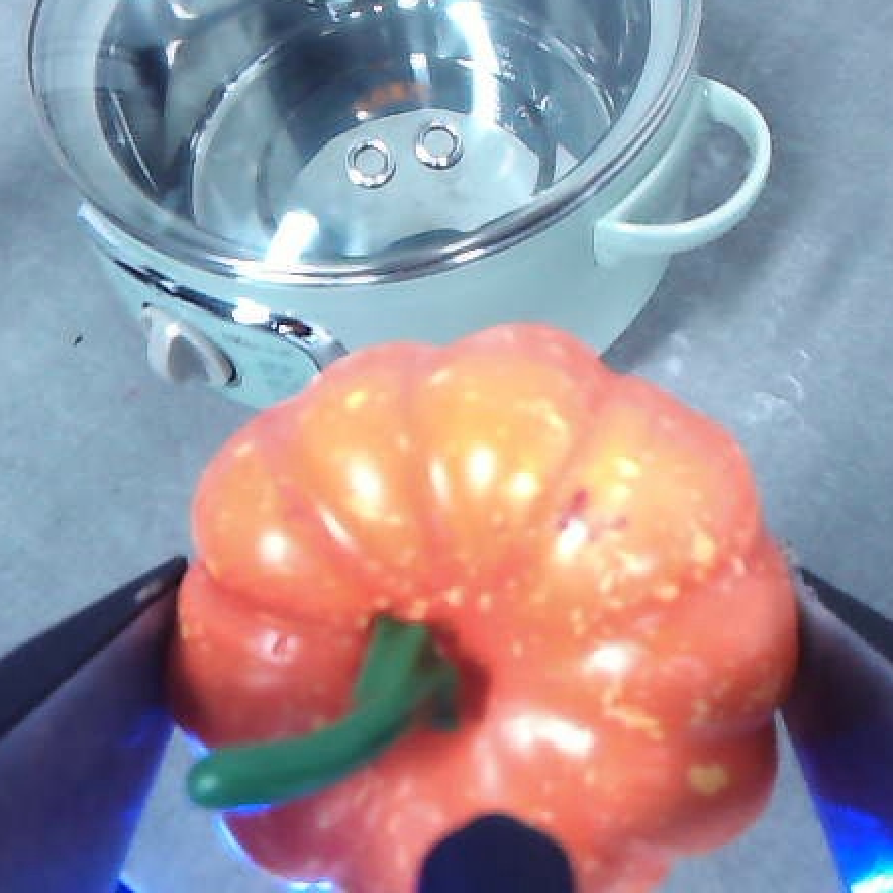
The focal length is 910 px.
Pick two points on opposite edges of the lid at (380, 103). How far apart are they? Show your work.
True size ≈ 22.7 cm
Endpoints: (39, 103), (673, 103)
Size in pixels = 673 − 39 = 634 px
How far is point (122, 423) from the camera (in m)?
0.423
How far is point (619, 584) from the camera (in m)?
0.099
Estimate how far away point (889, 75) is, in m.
0.473
